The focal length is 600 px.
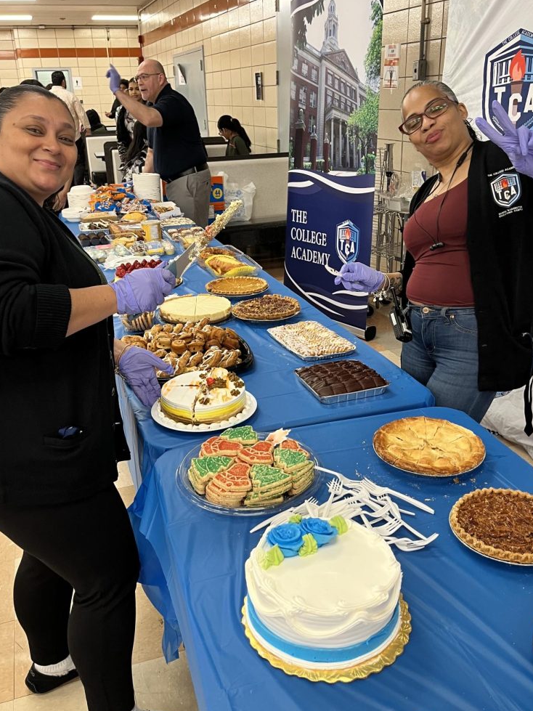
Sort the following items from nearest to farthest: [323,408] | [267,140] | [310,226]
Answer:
[323,408] < [310,226] < [267,140]

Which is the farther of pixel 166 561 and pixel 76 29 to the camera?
pixel 76 29

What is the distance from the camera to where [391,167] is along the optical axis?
451cm

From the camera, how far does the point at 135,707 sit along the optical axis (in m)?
1.59

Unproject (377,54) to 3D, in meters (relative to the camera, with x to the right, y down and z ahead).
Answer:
(0.68, -1.84, 3.64)

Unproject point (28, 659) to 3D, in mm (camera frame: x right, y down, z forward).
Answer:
(-772, 987, 1946)

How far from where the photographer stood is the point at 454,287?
1890 mm

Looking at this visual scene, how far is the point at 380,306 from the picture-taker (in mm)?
5237

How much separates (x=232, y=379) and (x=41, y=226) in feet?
2.35

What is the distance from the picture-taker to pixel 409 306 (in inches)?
82.4

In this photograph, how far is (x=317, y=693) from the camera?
2.87 feet

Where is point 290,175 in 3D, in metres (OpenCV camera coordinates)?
(0.18, -1.39, 4.61)

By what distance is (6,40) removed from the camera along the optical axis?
14478 mm

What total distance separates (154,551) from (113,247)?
2473 mm

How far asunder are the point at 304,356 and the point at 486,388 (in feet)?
1.90

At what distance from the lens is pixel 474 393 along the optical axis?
1909mm

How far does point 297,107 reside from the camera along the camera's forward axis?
448cm

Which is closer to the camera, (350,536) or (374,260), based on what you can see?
(350,536)

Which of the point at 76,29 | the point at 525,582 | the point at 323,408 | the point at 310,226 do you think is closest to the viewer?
the point at 525,582

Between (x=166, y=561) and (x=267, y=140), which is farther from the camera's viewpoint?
(x=267, y=140)

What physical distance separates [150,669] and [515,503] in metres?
1.29

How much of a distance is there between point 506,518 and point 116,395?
0.93 m

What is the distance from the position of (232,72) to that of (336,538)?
25.1ft
